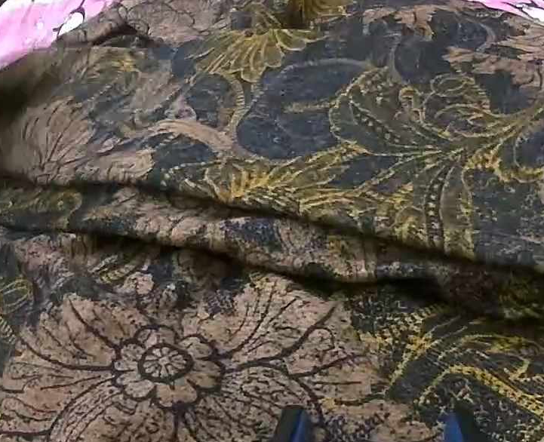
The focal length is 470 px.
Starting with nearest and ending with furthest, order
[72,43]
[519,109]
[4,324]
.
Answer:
[4,324], [519,109], [72,43]

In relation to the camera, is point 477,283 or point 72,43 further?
point 72,43

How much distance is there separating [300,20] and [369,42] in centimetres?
5.2

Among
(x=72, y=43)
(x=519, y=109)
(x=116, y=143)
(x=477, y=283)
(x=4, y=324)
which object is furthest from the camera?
(x=72, y=43)

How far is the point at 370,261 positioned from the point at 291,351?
0.039 metres

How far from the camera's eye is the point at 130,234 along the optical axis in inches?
6.91

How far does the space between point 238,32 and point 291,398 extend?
0.232 meters

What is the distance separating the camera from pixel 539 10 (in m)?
0.331

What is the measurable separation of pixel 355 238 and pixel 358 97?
3.46 inches

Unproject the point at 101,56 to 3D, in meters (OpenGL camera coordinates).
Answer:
(-0.119, 0.113, -0.288)

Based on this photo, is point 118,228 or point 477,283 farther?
point 118,228

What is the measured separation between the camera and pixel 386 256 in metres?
0.145

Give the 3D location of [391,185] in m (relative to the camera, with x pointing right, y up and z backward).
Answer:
(0.042, 0.013, -0.164)

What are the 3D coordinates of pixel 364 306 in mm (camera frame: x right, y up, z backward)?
(28, -26, -138)

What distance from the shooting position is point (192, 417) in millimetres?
116

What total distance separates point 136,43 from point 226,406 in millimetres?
286

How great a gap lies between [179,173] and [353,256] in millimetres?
82

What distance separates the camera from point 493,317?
13.0 cm

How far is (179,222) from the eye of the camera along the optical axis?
0.172 m

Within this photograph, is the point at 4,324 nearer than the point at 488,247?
No

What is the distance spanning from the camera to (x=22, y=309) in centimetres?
15.6

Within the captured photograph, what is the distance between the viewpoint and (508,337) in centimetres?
12.4

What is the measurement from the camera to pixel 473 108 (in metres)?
0.192
